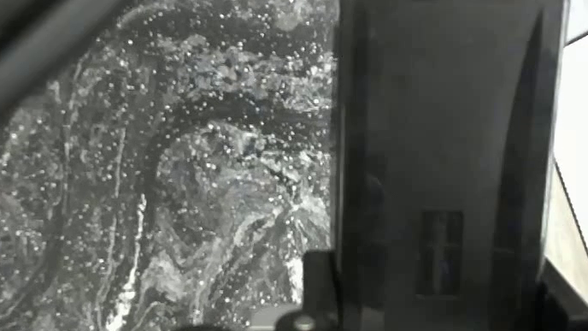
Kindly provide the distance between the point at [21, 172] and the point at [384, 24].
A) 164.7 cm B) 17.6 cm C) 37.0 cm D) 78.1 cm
B
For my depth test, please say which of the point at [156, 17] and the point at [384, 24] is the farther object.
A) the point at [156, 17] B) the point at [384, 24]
A
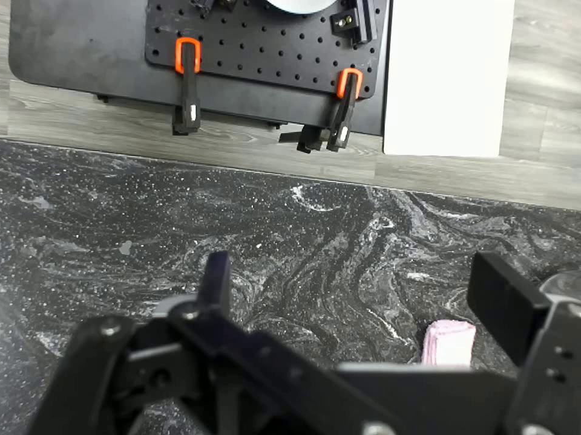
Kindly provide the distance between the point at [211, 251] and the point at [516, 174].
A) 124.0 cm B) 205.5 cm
A
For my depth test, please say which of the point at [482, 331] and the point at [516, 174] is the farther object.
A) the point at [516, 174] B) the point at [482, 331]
A
